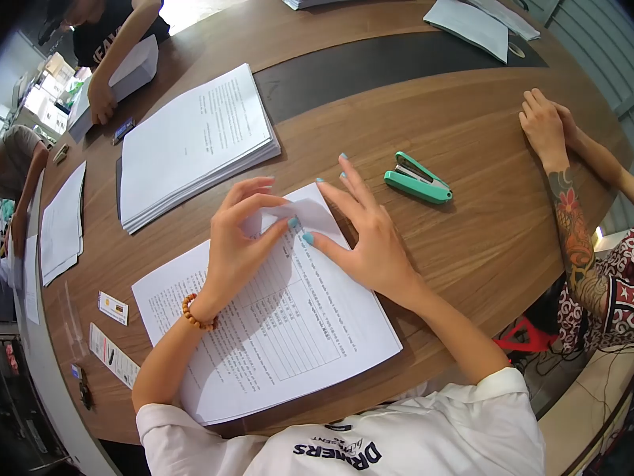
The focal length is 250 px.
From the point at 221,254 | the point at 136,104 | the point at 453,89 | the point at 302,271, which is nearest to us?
the point at 221,254

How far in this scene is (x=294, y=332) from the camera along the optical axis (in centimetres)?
25.0

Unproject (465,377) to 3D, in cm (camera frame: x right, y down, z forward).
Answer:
(19.3, 18.4, 23.9)

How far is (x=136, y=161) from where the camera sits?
13.73 inches

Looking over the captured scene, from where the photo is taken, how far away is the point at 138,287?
273mm

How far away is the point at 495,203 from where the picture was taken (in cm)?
29.4

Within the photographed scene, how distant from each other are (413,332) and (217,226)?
262mm

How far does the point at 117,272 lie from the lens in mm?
326

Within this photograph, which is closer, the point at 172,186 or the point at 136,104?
the point at 172,186

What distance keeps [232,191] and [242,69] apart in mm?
280

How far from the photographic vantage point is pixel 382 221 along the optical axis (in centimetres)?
23.5

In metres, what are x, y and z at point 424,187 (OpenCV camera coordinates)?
(0.138, -0.066, 0.289)

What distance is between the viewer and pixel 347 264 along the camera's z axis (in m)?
0.24

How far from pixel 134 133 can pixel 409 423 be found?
2.136ft

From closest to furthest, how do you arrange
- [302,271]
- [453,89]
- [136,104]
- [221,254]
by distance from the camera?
1. [221,254]
2. [302,271]
3. [453,89]
4. [136,104]

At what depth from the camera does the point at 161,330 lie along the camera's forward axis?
26.2 cm

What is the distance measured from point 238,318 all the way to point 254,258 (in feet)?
0.27

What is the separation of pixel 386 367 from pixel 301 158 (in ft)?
1.00

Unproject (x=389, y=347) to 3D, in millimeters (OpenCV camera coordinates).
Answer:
(77, 118, 237)

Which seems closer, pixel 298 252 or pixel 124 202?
pixel 298 252

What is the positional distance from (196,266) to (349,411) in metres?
0.27

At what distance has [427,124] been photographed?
32.3cm

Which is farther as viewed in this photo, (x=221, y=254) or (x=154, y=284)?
(x=154, y=284)
